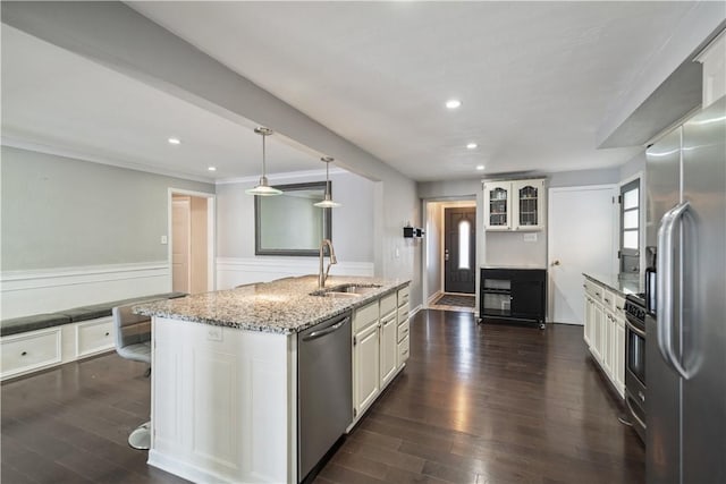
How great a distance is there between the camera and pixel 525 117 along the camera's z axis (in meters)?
2.90

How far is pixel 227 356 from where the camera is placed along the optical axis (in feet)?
5.88

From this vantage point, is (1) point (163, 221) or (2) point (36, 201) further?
(1) point (163, 221)

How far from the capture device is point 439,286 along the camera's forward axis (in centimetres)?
802

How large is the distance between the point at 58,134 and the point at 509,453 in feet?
15.7

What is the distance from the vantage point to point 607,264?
16.4 feet

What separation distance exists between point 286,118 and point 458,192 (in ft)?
13.4

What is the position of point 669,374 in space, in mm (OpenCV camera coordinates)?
(1234, 534, 1353)

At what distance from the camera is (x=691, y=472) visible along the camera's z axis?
1194mm

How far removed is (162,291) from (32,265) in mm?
1583

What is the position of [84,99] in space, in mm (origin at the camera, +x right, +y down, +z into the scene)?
(-2111, -1084, 2551)

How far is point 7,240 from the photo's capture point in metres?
3.48

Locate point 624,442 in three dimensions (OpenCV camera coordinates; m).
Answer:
(1.70, 1.31, 2.19)

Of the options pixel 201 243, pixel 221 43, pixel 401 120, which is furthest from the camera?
pixel 201 243

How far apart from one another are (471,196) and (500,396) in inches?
149

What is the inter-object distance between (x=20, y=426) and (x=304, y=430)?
7.32 ft

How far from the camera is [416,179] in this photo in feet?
19.6

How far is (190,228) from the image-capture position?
641cm

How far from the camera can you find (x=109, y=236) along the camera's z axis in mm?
4379

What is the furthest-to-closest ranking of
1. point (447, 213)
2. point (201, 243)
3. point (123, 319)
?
1. point (447, 213)
2. point (201, 243)
3. point (123, 319)

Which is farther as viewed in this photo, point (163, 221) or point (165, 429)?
point (163, 221)

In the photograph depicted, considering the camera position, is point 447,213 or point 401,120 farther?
point 447,213

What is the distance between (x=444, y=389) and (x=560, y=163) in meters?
3.63
